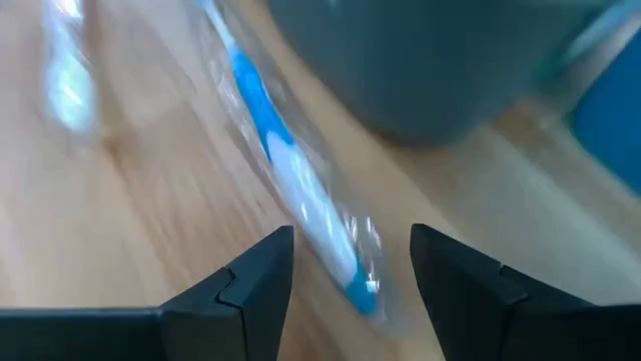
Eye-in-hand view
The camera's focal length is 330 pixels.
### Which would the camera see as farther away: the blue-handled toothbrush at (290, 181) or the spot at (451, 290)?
The blue-handled toothbrush at (290, 181).

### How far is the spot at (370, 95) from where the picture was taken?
10.9cm.

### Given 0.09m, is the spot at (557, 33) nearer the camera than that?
Yes.

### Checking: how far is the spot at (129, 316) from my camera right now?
3.4cm.

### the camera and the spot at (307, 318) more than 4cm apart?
Yes.

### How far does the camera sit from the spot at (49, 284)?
10.7cm.

